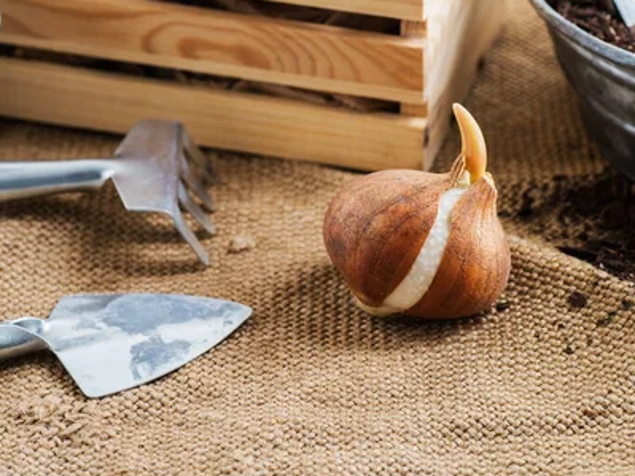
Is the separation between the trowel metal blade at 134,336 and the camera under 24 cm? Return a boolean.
false
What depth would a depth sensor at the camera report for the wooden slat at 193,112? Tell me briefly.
58.6 cm.
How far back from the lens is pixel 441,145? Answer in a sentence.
The depth is 59.5 cm.
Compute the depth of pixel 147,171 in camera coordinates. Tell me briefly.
About 55.2 cm from the camera.
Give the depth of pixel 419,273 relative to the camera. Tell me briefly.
49.9 cm.
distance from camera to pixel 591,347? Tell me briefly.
Approximately 50.5 cm.
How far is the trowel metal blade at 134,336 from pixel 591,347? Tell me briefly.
approx 11.7 cm
